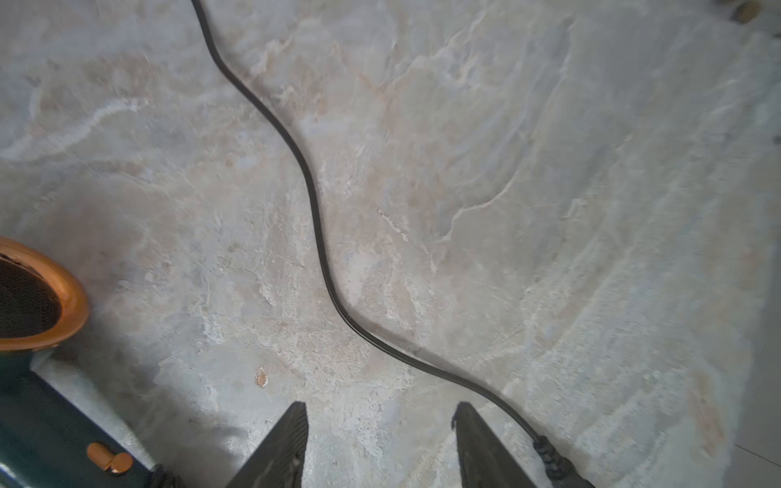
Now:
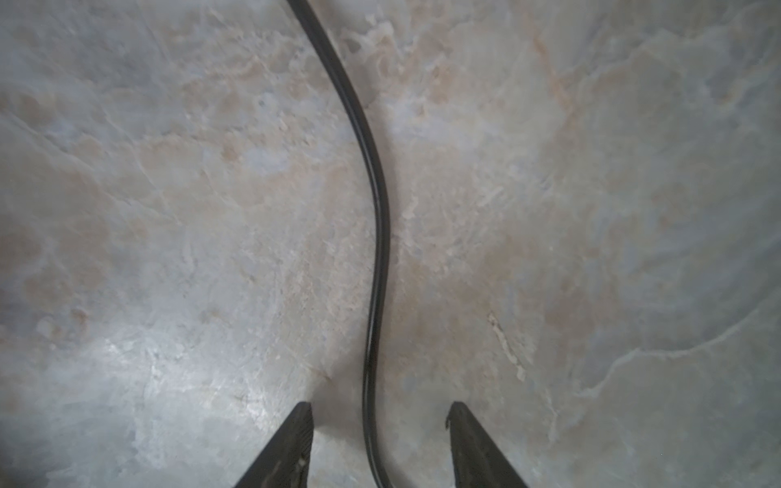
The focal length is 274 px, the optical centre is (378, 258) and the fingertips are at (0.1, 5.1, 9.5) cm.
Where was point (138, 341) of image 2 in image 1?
[198, 271]
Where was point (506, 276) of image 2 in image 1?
[381, 187]
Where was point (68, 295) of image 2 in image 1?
[159, 255]
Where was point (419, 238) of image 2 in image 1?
[331, 180]
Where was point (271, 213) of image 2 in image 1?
[254, 186]
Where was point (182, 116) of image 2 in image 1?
[203, 152]
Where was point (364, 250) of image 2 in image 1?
[305, 193]
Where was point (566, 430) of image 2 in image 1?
[440, 263]
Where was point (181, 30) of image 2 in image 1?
[196, 114]
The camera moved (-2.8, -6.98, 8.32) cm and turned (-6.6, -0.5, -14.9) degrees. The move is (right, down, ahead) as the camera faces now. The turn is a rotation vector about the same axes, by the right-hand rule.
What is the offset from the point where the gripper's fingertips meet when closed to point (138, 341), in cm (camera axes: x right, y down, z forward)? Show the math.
Same point in image 1: (198, 271)
Lens distortion: small
Corrected for the turn = (198, 271) rotated by (6.6, 0.5, 14.9) degrees = (206, 193)
Disparity in y = 193 - 341 = -148 px
Pixels from centre = 193 - 258 = -65 px
Depth = (focal length * move down - pixels from centre * move ahead) / disparity = (274 * (-6.98) - (-65) * 8.32) / (-148) = (-1912.52 - (-540.8)) / (-148) = -1371.72 / (-148) = 9.3 cm
Right of the camera ≈ -8.1 cm
Down from the camera ≈ 2.6 cm
From the fingertips = (right, down, depth) - fingertips = (-8.1, 2.6, 9.3) - (0.1, 5.1, 9.5) = (-8.2, -2.5, -0.2) cm
If I closed now, would that point be between the fingertips? no
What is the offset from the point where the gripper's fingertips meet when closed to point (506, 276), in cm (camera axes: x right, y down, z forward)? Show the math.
Same point in image 1: (381, 187)
Lens distortion: small, but non-square pixels can throw off triangulation
Depth ≈ 9.8 cm
Right of the camera = (x - centre x) * depth / focal length = (506 - 378) * 9.8 / 274 = 4.6 cm
Down from the camera = (y - centre y) * depth / focal length = (276 - 258) * 9.8 / 274 = 0.6 cm
From the fingertips = (right, down, depth) - fingertips = (4.6, 0.6, 9.8) - (0.1, 5.1, 9.5) = (4.5, -4.5, 0.3) cm
If I closed now, would that point be between the fingertips? no
